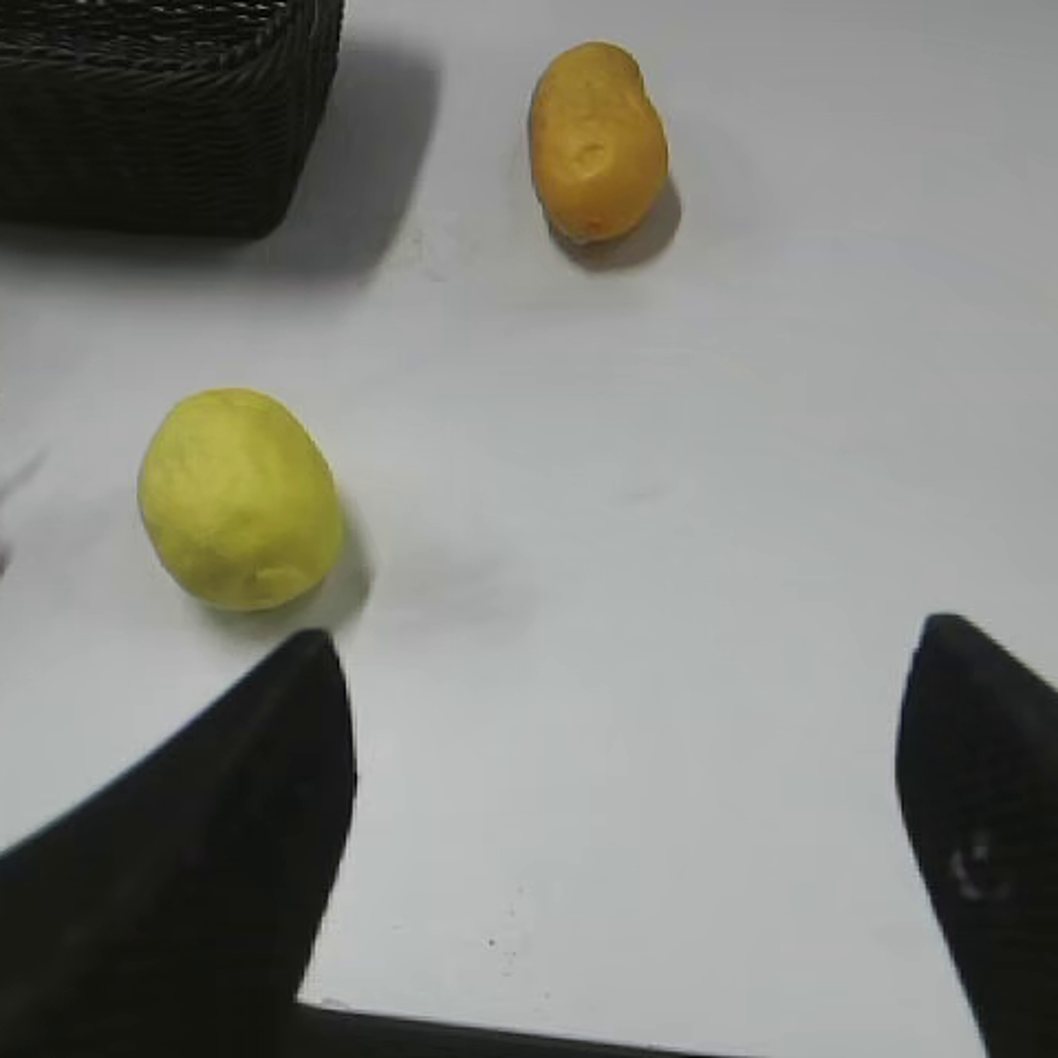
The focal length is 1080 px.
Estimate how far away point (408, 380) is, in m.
0.433
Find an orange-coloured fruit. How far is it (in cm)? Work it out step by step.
Location: (596, 142)
Edges: (532, 155), (664, 129)
Size in the image = sqrt((664 - 532)^2 + (155 - 129)^2) = 135 px
Physical size ≈ 5.8 cm
Depth = focal length * physical size / size in the image = 1080 * 5.8 / 135 = 46.4 cm
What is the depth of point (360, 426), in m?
0.418
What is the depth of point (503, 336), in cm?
44.9
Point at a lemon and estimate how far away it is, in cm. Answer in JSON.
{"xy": [236, 499], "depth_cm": 32.7}
